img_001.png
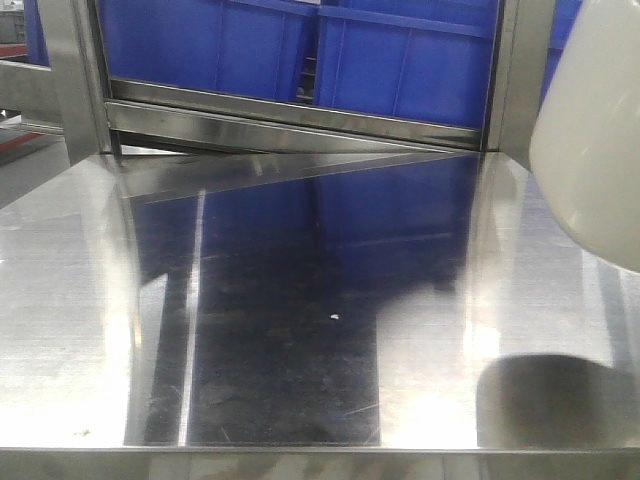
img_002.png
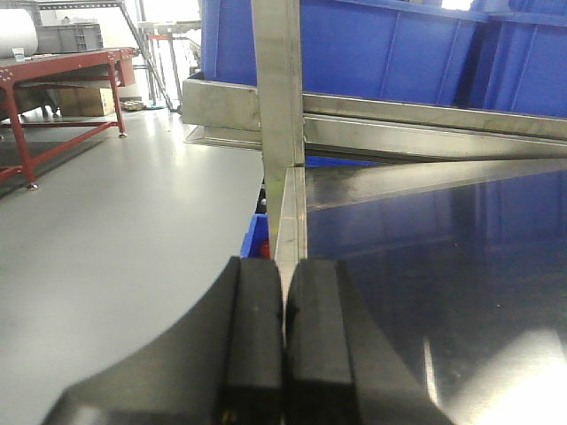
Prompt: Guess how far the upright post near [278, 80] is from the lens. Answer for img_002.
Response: 24.0 inches

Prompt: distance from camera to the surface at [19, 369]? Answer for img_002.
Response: 54.2 inches

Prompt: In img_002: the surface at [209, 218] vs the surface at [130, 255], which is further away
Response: the surface at [209, 218]

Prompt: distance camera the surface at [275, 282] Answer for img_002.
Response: 4.0 inches

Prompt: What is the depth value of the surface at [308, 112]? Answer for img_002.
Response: 26.8 inches

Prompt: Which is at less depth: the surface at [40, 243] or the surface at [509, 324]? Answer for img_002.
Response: the surface at [509, 324]

